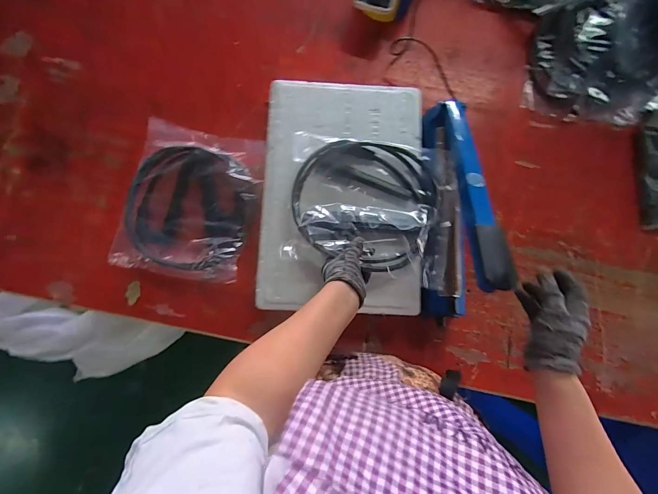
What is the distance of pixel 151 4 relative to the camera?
0.72m

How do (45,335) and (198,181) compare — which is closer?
(198,181)

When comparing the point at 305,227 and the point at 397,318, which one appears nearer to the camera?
the point at 305,227

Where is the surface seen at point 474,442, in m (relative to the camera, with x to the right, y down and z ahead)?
(0.114, 0.153, 0.256)

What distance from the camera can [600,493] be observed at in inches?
12.84

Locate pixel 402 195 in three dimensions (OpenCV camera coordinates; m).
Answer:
(0.130, -0.092, 0.579)

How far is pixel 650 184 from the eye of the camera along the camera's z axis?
0.64 metres

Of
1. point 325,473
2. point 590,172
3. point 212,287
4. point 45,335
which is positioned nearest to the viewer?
point 325,473

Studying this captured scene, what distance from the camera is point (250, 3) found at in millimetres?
729

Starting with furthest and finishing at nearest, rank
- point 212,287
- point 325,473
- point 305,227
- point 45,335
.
point 45,335 → point 212,287 → point 305,227 → point 325,473

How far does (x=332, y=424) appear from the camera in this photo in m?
0.23

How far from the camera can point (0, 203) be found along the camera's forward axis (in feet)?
2.13

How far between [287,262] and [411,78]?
0.48 m

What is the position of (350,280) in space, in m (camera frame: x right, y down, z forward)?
(0.029, 0.045, 0.443)

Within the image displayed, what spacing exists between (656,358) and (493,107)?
0.58m

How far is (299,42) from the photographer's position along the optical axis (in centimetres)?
70.9

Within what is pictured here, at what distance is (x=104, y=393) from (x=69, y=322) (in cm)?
69.8

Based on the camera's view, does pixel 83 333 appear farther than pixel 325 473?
Yes

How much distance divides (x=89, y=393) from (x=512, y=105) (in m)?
1.79

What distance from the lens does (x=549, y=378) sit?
0.38m

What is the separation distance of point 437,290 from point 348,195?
0.741ft

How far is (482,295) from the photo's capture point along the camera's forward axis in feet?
2.08

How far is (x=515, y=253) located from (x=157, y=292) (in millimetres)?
698
